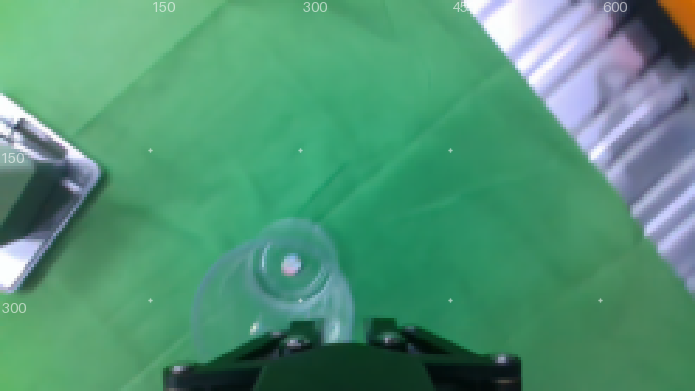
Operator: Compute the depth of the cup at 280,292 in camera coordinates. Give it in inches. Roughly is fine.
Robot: about 16 inches
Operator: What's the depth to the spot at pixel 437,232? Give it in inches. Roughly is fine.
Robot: about 16 inches
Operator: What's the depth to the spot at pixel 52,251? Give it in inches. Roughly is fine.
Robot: about 16 inches
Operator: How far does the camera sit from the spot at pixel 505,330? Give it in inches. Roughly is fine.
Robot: about 16 inches
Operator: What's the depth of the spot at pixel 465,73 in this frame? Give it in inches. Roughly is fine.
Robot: about 15 inches
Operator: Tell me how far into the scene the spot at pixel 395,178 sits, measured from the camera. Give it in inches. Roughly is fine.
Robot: about 16 inches
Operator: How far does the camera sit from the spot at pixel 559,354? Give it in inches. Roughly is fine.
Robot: about 16 inches
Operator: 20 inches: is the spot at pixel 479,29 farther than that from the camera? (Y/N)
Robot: N
